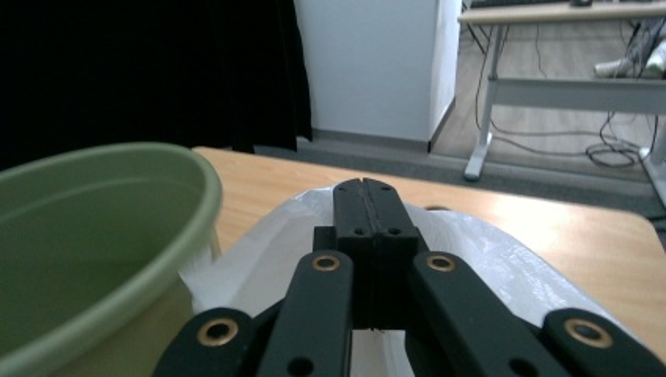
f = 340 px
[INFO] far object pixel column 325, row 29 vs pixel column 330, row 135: Pixel column 330, row 135.
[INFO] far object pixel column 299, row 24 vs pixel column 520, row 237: Pixel column 299, row 24.
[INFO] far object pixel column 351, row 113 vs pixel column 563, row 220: Pixel column 351, row 113.
